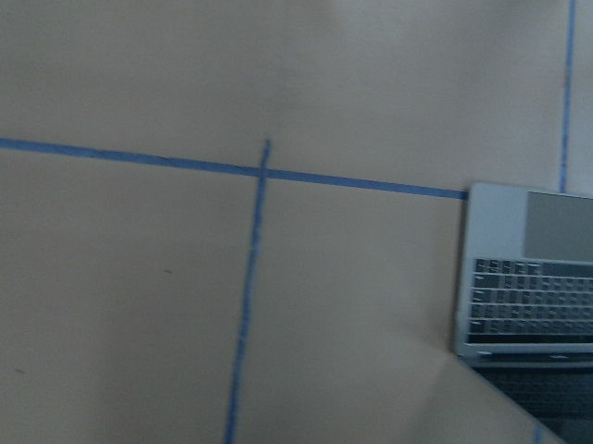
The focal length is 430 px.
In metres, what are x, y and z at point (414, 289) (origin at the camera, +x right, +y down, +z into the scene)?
(0.139, 0.078, 0.511)

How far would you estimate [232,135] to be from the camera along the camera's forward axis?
0.46 m

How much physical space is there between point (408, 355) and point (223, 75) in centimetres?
38.0

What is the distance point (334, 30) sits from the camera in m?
0.49

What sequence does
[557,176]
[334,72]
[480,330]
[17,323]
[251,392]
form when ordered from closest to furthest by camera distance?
[17,323] → [251,392] → [334,72] → [480,330] → [557,176]

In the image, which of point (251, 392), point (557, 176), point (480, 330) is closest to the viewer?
point (251, 392)

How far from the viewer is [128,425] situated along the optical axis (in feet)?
1.40

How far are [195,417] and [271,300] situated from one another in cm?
14.2

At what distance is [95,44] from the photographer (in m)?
0.43

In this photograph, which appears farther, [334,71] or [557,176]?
[557,176]

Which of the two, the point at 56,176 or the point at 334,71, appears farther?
the point at 334,71

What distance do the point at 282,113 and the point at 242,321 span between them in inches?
9.07

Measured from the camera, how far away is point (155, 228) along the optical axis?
43.8 centimetres

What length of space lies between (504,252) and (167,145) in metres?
0.42

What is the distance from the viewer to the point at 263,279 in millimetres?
465

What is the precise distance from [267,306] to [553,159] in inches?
16.65

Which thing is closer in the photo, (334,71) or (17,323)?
(17,323)

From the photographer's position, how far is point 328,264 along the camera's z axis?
0.48 metres

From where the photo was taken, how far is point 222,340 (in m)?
0.45

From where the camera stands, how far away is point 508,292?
1.755ft

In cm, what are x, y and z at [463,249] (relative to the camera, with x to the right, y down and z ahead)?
(20.4, 3.0, 52.7)

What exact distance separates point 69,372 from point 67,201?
0.17 m

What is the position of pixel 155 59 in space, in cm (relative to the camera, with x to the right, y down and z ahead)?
(-14.5, -16.9, 44.1)
